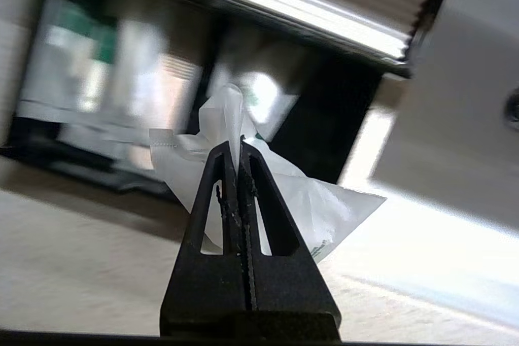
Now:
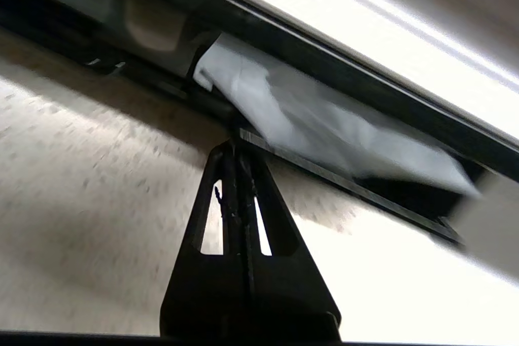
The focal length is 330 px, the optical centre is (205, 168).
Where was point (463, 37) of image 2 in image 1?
[345, 8]
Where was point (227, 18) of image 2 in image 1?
[234, 13]
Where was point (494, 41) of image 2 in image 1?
[359, 8]
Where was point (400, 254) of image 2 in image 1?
[364, 169]
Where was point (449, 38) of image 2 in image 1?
[338, 9]
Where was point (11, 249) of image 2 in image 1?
[95, 204]
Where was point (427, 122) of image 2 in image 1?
[339, 50]
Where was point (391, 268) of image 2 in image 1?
[360, 181]
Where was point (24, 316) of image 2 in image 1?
[104, 260]
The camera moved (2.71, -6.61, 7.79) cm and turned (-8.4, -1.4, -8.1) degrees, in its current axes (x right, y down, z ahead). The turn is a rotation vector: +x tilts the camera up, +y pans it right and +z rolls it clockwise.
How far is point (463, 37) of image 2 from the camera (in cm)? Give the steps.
In image 1: (345, 8)
Lens distortion: small
Without the rotation = (345, 8) rotated by (8.4, 1.4, 8.1) degrees = (394, -34)
Parallax in y = -34 - 37 = -71 px
Pixels from centre = -34 - 168 = -202 px
Depth = (focal length · move down - pixels from centre · move ahead) / parallax = (330 · (-6.61) - (-202) · 7.79) / (-71) = (-2181.3 - (-1573.58)) / (-71) = -607.72 / (-71) = 8.6 cm
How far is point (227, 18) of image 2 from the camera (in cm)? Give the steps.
In image 1: (234, 13)
Lens distortion: small
Without the rotation = (234, 13) rotated by (8.4, 1.4, 8.1) degrees = (272, -44)
Parallax in y = -44 - 18 = -62 px
Pixels from centre = -44 - 168 = -212 px
Depth = (focal length · move down - pixels from centre · move ahead) / parallax = (330 · (-6.61) - (-212) · 7.79) / (-62) = (-2181.3 - (-1651.48)) / (-62) = -529.82 / (-62) = 8.5 cm
